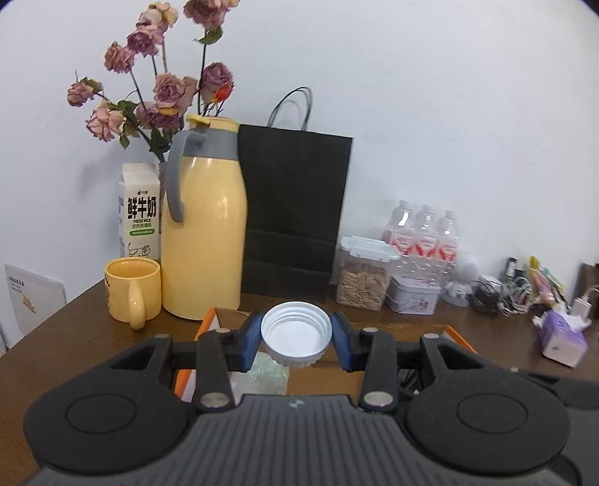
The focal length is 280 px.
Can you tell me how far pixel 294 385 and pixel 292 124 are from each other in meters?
0.519

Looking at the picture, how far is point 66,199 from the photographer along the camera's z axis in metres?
0.609

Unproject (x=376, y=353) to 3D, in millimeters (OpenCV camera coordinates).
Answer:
(26, 34, 85)

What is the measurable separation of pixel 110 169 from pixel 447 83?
90.2 cm

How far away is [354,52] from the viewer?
0.532 metres

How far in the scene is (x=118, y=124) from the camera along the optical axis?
382 mm

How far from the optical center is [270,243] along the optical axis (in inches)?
21.20

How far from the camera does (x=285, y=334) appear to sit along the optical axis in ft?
0.424

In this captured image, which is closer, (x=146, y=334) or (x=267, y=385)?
(x=267, y=385)

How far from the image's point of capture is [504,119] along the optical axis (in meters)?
0.562

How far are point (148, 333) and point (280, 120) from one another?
19.73 inches

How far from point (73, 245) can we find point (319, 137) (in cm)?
76.1

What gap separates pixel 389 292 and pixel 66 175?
0.936m

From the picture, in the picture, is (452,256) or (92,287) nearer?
(92,287)

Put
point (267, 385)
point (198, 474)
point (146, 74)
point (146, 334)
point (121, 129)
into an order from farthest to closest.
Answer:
point (146, 74)
point (121, 129)
point (146, 334)
point (267, 385)
point (198, 474)

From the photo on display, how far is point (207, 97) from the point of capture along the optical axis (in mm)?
377

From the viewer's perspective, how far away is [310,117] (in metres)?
0.578

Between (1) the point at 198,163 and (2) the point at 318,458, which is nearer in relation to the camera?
(2) the point at 318,458

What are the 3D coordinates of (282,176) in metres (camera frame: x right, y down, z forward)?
(-0.029, -0.139, 0.512)

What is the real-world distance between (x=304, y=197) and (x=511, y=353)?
52.1 cm

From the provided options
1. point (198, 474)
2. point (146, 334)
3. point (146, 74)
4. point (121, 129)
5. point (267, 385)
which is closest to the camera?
point (198, 474)

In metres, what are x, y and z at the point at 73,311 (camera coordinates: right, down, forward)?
(-0.370, 0.101, 0.344)

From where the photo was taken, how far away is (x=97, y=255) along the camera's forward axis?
0.654 m
